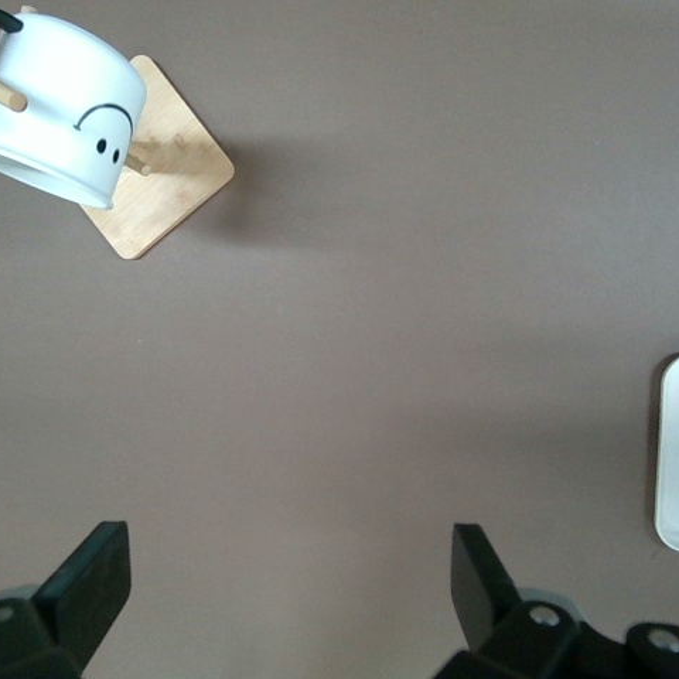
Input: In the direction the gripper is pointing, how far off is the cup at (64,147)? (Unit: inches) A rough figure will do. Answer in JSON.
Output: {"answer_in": 7}
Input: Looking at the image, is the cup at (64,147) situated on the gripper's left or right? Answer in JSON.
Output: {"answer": "left"}
